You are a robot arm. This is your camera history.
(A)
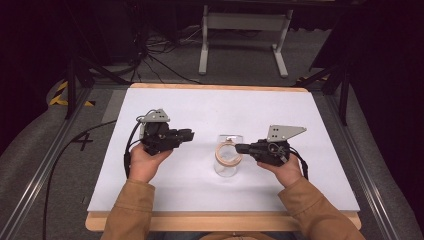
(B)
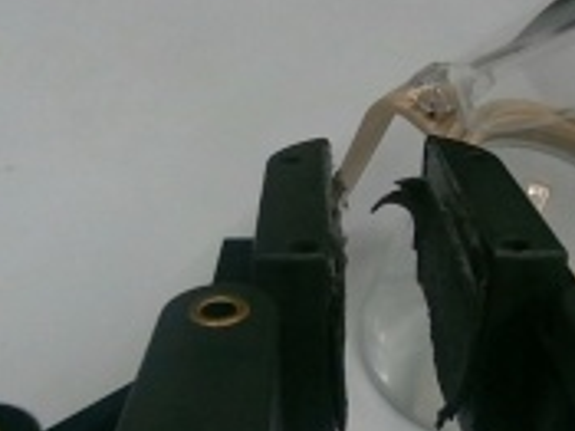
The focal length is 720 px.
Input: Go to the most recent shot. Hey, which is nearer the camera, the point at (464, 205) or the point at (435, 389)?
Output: It looks like the point at (464, 205) is nearer.
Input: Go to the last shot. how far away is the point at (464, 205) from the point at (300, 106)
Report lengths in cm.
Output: That's roughly 26.6 centimeters.
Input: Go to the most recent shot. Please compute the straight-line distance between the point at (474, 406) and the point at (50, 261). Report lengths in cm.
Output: It comes to 20.7 centimeters.
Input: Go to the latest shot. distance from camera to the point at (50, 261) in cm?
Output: Roughly 26.0 centimeters.
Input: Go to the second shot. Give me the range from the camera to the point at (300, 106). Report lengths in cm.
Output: 34.8 centimeters from the camera.
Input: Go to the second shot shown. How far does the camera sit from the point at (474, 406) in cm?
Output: Somewhere near 8.3 centimeters.
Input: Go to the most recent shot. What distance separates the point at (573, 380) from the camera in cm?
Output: That's 6.7 centimeters.
